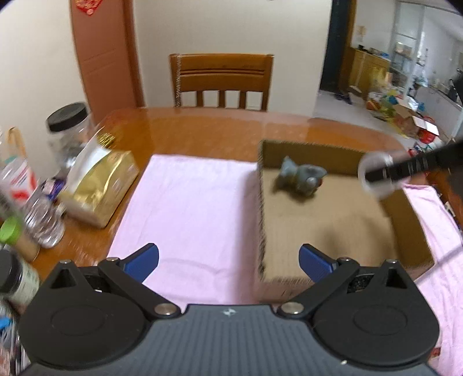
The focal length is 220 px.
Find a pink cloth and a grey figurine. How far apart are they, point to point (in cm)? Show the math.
Pink cloth: pixel (192, 206), depth ≈ 33.8 cm
Grey figurine: pixel (304, 178), depth ≈ 31.5 cm
Gap across the image ≈ 18.0 cm
Depth gap = 33.8 − 31.5 = 2.3 cm
Straight-line distance = √(gap across the image² + depth gap²) = √(18.0² + 2.3²) = 18.1 cm
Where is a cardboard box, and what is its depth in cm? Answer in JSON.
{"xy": [343, 221], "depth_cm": 30.5}
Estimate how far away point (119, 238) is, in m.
0.292
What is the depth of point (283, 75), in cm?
176.1
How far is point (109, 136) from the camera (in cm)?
46.9
